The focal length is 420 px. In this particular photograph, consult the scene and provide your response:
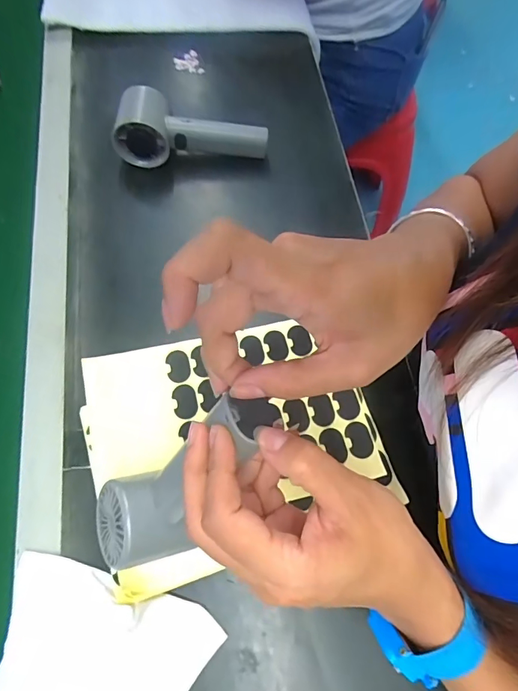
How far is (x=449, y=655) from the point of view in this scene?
20.3cm

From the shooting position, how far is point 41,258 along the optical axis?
1.338 ft

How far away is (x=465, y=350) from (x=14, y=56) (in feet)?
2.374

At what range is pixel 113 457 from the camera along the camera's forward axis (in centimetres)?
33.4

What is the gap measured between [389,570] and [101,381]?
26.3 cm

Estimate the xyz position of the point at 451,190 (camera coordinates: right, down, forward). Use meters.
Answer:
(0.144, -0.116, 0.314)

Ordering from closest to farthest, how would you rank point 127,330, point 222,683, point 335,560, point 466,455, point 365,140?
point 335,560, point 466,455, point 222,683, point 127,330, point 365,140

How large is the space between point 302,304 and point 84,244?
329 mm

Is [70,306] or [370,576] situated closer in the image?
[370,576]

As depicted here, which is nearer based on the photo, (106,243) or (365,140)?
(106,243)

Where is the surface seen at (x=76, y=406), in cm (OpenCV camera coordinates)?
(-15.0, 5.0, 34.5)

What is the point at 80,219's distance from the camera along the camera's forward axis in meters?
0.426

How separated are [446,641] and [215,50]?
60.8 cm

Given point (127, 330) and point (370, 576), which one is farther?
point (127, 330)

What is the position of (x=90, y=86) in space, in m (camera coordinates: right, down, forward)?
(-0.202, -0.310, 0.504)

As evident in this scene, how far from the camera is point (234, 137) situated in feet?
1.440

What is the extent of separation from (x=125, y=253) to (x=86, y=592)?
0.294m

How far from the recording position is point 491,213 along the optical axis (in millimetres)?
280

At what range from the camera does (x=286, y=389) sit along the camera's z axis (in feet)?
0.613

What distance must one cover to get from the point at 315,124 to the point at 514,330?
39.0 centimetres

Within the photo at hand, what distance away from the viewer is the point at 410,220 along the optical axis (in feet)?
0.949

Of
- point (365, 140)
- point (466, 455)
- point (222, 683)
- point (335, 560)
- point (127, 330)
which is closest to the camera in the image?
point (335, 560)

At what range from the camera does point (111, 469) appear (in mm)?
331
